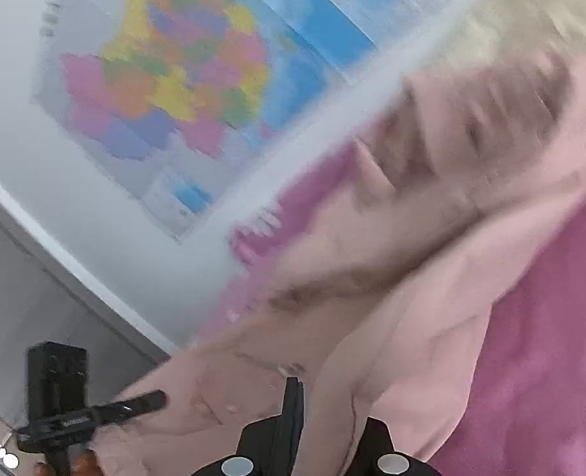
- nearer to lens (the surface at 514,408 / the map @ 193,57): the surface at 514,408
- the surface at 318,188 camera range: 30.2 inches
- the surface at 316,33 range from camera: 22.7 inches
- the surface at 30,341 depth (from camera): 54.2 inches
